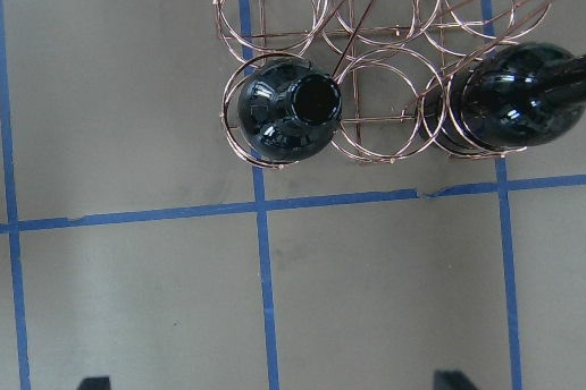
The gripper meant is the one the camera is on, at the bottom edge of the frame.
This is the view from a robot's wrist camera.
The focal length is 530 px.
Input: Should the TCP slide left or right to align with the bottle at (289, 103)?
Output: Confirmed: right.
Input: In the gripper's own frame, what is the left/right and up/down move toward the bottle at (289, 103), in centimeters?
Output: It's 1.8 cm right and 9.0 cm up in the gripper's frame.
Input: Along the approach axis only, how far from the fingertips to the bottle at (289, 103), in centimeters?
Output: It's 11.8 cm.
